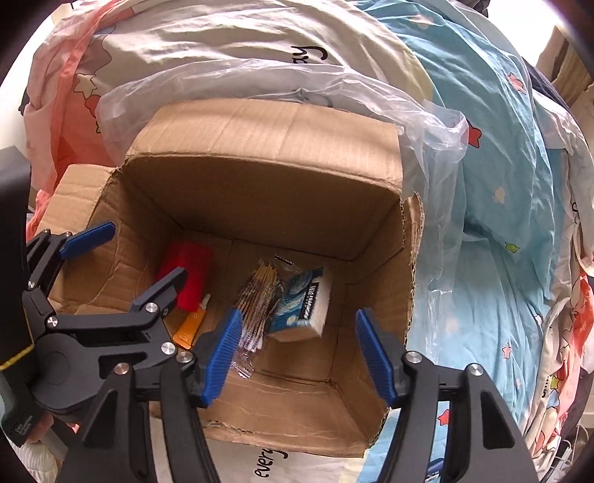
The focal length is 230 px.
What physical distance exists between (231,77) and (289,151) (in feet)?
0.310

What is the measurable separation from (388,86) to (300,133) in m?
0.076

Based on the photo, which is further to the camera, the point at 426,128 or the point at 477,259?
the point at 477,259

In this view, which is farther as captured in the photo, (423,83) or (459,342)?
(459,342)

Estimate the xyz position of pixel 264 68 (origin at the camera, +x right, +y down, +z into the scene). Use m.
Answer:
(-0.026, -0.144, 0.132)

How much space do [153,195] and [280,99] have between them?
0.516 feet

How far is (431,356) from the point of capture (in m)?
0.193

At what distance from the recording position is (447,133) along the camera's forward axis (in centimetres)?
11.9

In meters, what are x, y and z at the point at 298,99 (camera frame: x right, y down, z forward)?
(0.001, -0.134, 0.165)

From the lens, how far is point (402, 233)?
0.450 ft

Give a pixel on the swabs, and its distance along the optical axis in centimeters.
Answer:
(256,297), 25.2 centimeters

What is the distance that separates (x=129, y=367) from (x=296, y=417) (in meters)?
0.117

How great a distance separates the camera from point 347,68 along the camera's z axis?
0.123m

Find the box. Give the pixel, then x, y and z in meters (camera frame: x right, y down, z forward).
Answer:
(267,149), at (-0.020, -0.071, 0.143)

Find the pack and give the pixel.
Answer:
[306,303]

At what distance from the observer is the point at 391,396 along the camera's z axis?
2.47 inches

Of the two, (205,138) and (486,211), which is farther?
(486,211)

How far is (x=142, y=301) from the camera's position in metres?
0.106

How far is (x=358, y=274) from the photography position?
0.783ft

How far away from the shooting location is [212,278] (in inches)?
10.45
